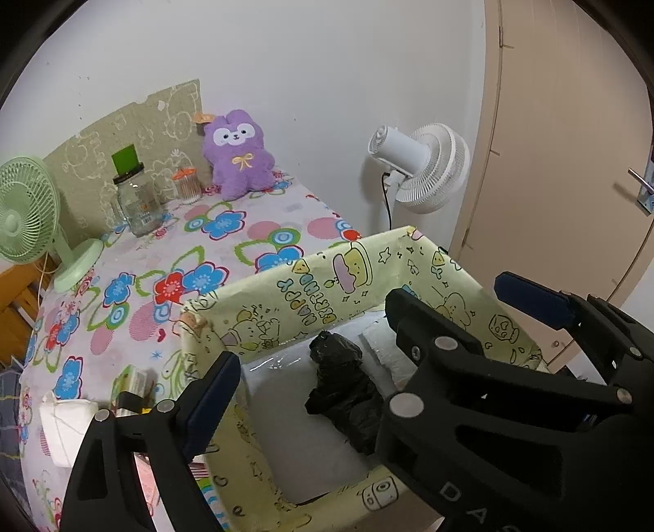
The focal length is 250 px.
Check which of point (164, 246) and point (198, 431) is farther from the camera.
Point (164, 246) is the farther one.

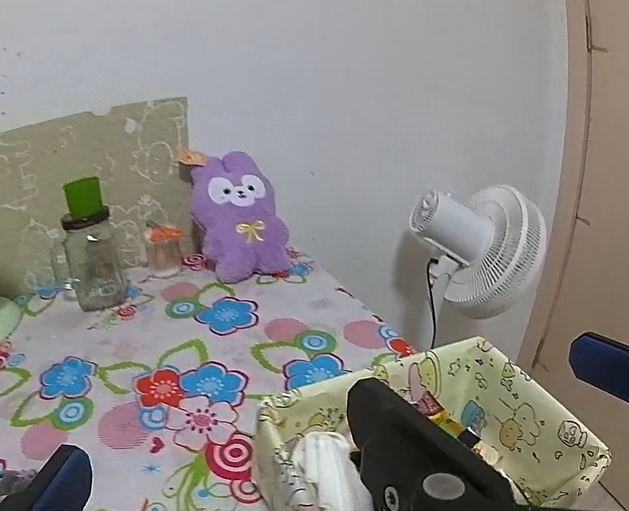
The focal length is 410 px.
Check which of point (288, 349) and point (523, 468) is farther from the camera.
Point (288, 349) is the farther one.

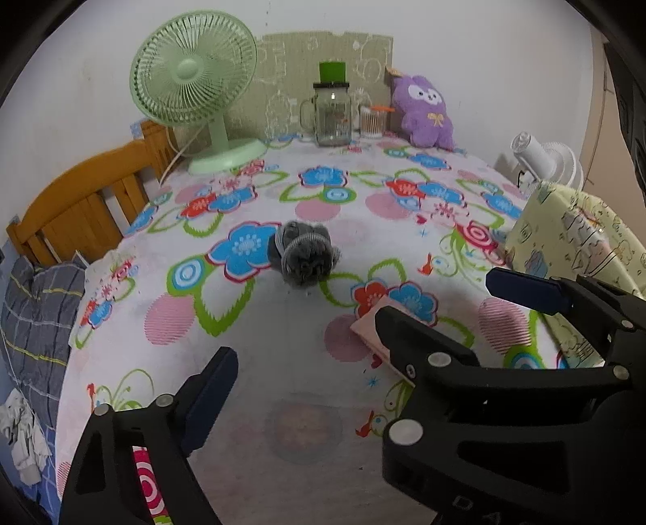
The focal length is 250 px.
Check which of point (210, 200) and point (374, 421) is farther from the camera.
Point (210, 200) is the farther one.

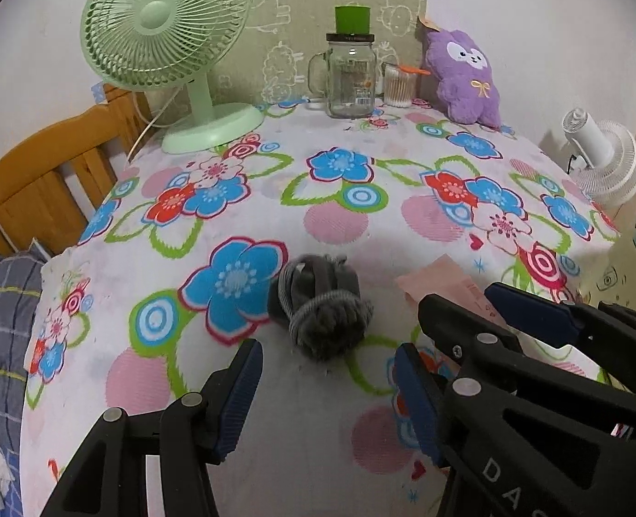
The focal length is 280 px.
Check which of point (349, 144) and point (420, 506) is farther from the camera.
Point (349, 144) is the farther one.

